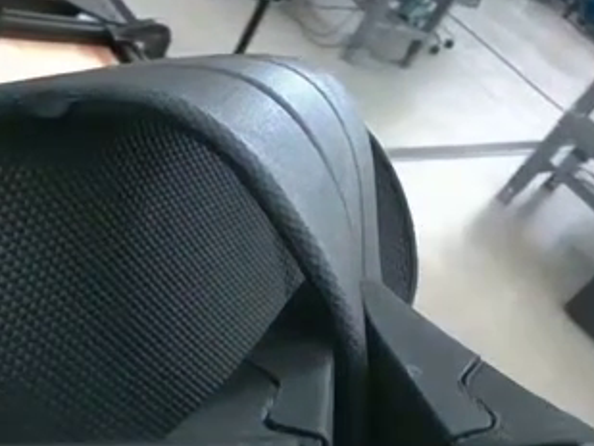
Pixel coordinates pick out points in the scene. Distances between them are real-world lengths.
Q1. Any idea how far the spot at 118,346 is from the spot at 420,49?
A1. roughly 4.026 metres

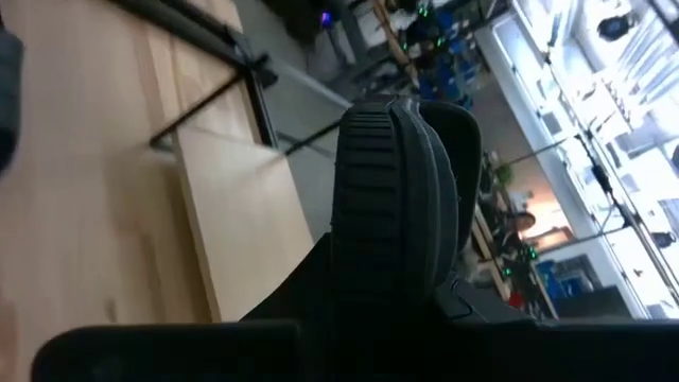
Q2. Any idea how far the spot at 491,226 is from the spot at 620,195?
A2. roughly 1.543 metres

